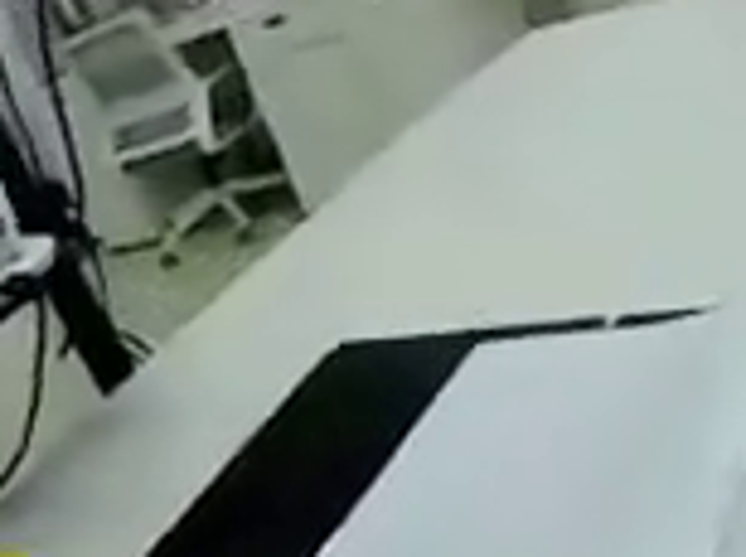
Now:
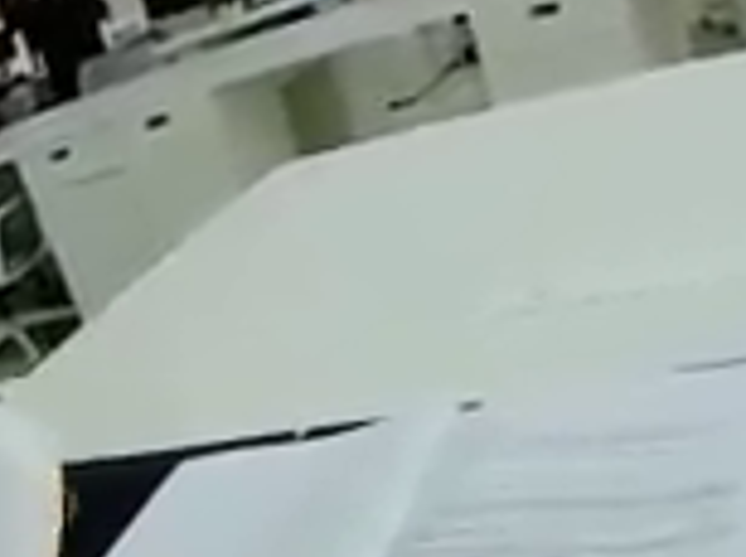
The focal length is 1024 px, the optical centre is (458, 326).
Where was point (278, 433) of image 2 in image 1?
[586, 319]
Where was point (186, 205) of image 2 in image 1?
[419, 73]
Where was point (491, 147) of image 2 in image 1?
out of view
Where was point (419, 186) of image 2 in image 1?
[692, 58]
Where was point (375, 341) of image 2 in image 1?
[679, 222]
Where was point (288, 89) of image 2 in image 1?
out of view
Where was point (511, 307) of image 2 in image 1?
out of view
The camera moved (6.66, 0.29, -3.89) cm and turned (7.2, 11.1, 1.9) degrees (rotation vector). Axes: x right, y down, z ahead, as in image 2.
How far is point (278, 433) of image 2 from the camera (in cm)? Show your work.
In image 1: (586, 319)
Lens distortion: small
Corrected for the turn = (586, 319) rotated by (-7.2, -11.1, -1.9) degrees = (389, 447)
Parallax in x = 389 - 278 = 111 px
Pixels from centre = 389 - 458 = -69 px
Depth = (focal length * move right - pixels from centre * move ahead) / parallax = (1024 * 6.66 - (-69) * (-3.89)) / 111 = (6819.84 - 268.41) / 111 = 6551.43 / 111 = 59.0 cm
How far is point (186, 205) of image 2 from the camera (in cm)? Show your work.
In image 1: (419, 73)
Lens distortion: too large to triangulate
Depth ≈ 281.1 cm
